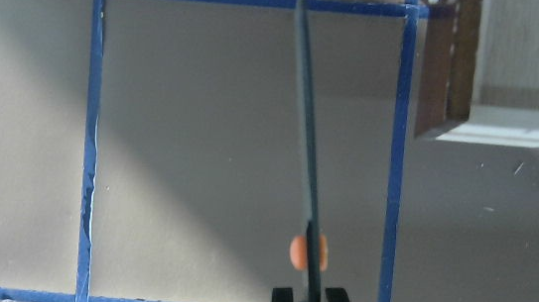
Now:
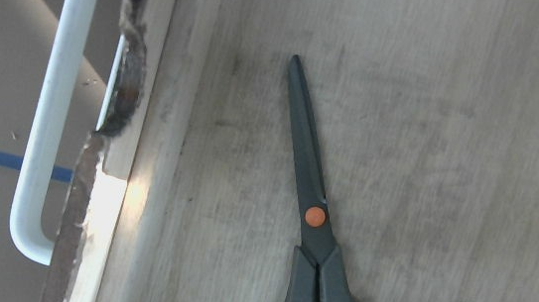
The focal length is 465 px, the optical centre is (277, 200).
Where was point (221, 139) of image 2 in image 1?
out of view
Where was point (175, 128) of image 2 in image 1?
out of view
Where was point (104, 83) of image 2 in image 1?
out of view
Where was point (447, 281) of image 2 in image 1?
out of view
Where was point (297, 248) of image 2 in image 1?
out of view
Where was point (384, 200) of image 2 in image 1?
out of view
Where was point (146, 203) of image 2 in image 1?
out of view
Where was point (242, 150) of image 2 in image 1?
out of view
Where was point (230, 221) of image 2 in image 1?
out of view
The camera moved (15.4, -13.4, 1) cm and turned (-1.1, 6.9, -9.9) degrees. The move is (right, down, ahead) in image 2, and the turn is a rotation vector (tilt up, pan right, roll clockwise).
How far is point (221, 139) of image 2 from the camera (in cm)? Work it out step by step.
Match in image 1: out of view, so can't triangulate
Depth by eye ~ 23.4 cm
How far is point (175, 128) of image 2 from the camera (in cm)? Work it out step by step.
Match in image 1: out of view, so can't triangulate
Depth by eye ~ 20.8 cm
